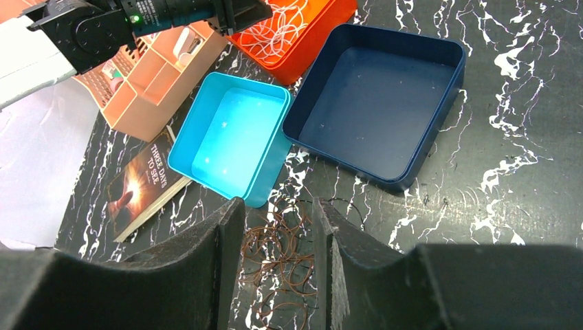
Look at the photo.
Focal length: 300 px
Should the end effector go left or right so it's aligned with the navy tray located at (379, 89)?
A: left
B: right
-> B
What's the camera's distance to the navy tray?
A: 94 centimetres
B: 43 centimetres
-> B
